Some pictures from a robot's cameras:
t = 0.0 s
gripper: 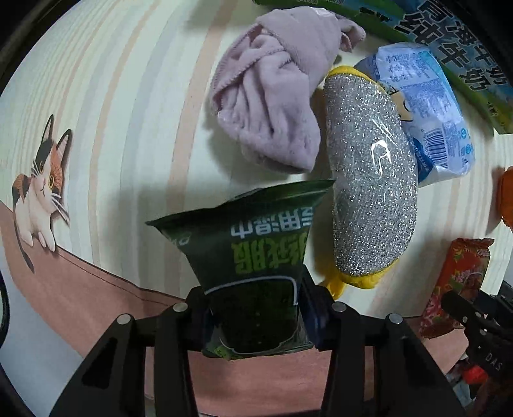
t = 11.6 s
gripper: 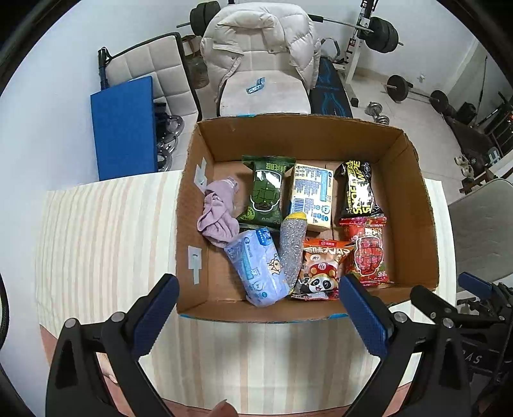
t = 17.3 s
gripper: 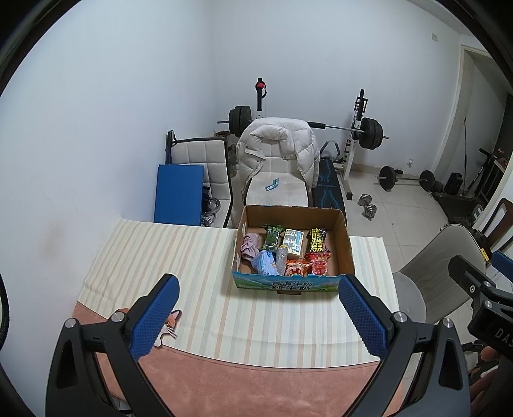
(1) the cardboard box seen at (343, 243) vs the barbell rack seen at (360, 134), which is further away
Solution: The barbell rack
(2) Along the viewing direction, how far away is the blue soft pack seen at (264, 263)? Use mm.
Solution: 541 mm
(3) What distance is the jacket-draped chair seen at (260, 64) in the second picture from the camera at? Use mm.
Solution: 833 mm
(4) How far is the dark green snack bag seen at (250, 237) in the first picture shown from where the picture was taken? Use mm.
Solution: 68 mm
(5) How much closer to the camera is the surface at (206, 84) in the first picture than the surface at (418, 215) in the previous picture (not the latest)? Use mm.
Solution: 90 mm
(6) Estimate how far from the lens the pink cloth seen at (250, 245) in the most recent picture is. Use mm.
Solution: 602 mm
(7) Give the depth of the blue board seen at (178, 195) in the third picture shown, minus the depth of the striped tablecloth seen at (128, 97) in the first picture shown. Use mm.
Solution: 977 mm
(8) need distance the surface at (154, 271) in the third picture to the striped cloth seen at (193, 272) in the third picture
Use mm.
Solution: 149 mm
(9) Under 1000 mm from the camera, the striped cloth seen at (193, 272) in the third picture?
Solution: Yes
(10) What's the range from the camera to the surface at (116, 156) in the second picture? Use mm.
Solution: 631 mm
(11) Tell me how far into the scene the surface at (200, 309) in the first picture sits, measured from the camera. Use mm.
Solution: 75 mm
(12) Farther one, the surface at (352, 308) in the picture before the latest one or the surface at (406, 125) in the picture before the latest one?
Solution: The surface at (406, 125) in the picture before the latest one
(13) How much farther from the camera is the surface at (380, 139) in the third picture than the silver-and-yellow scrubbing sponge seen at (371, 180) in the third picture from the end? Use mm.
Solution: 1371 mm
